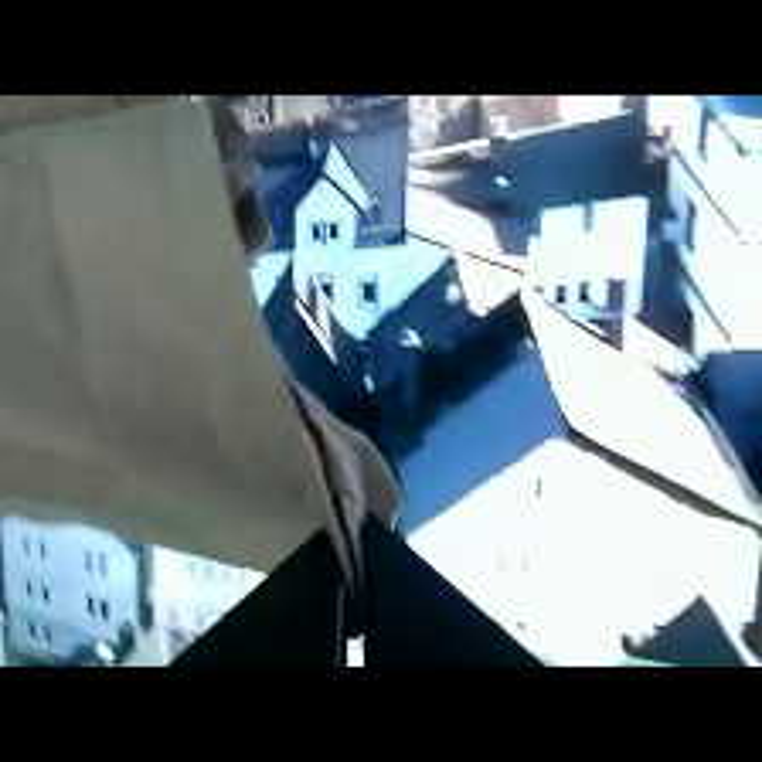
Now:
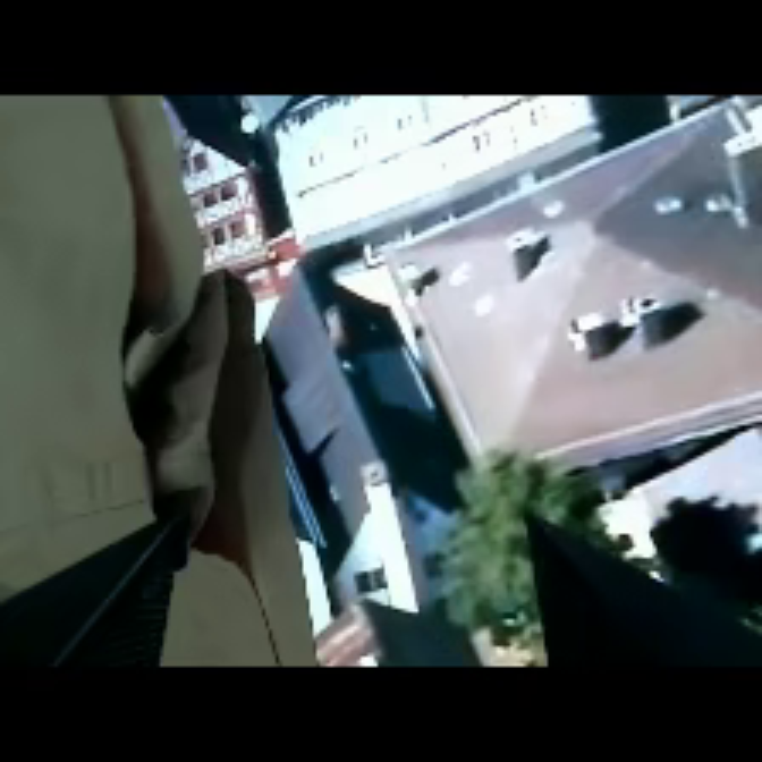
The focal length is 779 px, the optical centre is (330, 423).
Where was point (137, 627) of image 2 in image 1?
on the gripper
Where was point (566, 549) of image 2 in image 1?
on the gripper
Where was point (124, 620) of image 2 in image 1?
on the gripper
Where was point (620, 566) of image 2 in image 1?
on the gripper
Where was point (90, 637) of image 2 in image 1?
on the gripper
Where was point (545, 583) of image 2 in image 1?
on the gripper
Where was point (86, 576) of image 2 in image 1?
on the gripper
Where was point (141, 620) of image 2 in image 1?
on the gripper
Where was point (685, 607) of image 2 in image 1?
on the gripper
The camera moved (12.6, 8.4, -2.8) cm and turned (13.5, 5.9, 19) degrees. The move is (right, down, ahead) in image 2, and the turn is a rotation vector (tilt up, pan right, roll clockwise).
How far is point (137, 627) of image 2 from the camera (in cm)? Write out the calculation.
Match in image 1: it moves with the camera, so can't triangulate
Depth ≈ 13.9 cm
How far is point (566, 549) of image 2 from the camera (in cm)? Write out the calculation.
Match in image 1: it moves with the camera, so can't triangulate
Depth ≈ 14.5 cm
